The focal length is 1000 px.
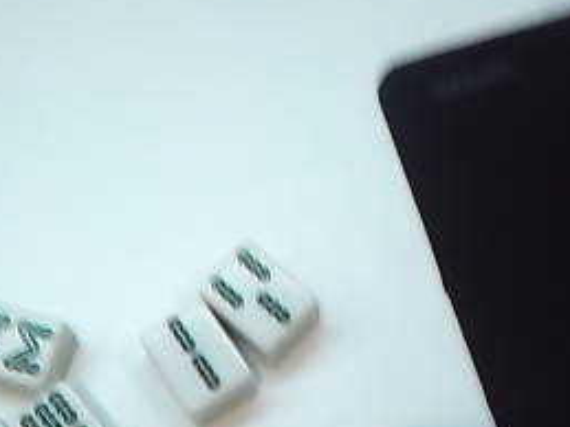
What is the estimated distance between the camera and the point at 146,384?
0.437 meters

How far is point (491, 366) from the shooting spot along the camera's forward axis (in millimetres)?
426

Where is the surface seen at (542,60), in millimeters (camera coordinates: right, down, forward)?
(118, -69, 490)

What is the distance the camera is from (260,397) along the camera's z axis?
1.412ft

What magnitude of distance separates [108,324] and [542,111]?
22.0cm

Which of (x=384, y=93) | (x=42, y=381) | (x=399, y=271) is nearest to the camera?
(x=42, y=381)

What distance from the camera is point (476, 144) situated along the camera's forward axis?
473mm

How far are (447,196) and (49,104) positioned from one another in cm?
20.4

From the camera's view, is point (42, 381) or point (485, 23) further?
point (485, 23)

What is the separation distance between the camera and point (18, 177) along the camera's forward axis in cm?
49.2

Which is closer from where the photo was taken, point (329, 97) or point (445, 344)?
point (445, 344)

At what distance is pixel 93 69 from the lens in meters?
0.516

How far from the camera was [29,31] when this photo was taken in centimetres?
53.0

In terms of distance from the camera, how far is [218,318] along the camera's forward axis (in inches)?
16.98

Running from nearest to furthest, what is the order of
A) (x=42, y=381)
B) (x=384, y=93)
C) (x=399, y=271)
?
1. (x=42, y=381)
2. (x=399, y=271)
3. (x=384, y=93)

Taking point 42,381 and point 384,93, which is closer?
point 42,381

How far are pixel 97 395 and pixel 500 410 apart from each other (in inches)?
6.81

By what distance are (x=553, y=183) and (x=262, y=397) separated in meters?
0.160

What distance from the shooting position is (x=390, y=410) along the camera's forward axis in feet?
1.388

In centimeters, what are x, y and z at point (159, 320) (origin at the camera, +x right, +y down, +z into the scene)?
(-5.4, 4.6, 42.7)

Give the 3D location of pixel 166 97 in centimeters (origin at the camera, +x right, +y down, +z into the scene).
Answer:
(-5.9, -5.8, 50.4)

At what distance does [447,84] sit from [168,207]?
0.143 metres

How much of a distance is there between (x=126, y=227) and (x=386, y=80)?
0.142 meters
